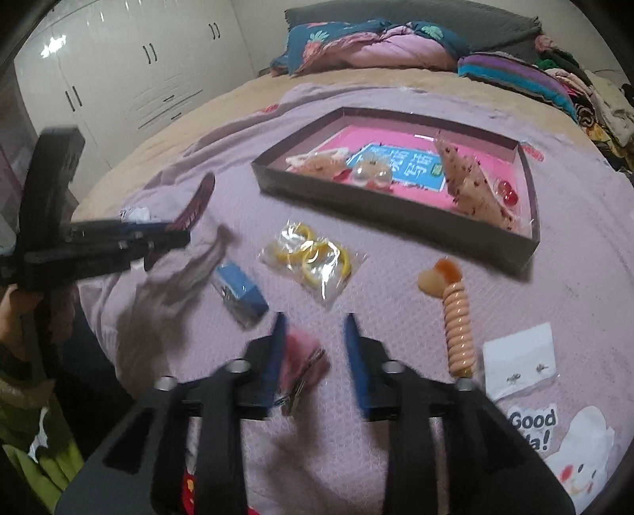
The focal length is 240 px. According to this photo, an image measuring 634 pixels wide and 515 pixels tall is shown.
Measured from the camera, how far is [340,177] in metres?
0.273

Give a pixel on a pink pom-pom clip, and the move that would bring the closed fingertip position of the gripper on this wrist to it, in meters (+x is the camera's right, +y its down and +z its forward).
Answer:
[300, 365], offset (-0.009, 0.025, 0.004)

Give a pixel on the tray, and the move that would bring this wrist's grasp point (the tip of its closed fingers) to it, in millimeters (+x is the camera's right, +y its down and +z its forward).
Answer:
[380, 203], offset (54, -84, 66)

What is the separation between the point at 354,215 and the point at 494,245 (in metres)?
0.131

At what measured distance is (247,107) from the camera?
708mm

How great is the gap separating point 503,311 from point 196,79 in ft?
8.961

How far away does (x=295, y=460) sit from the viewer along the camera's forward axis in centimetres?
11.0

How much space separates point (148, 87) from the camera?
4.412ft

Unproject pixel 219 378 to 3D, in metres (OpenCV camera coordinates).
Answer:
(-0.031, 0.039, 0.069)

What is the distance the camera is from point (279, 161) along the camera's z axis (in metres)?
0.303

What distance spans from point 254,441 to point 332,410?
0.186 ft

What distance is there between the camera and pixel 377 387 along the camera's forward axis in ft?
0.224

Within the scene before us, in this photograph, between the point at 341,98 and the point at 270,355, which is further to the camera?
the point at 341,98

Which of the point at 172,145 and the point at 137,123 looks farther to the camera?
the point at 137,123

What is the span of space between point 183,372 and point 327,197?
203 mm

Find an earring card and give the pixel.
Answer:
(519, 359)

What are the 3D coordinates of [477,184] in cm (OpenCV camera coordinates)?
(13.1, -6.1, 15.7)

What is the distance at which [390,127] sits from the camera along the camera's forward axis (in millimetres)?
345

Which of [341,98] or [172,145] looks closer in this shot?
[341,98]

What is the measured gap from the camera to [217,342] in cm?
17.1

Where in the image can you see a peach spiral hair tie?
(456, 317)

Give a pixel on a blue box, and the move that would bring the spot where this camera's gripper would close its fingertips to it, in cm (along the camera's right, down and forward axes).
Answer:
(239, 290), offset (-5.5, -1.5, 3.7)
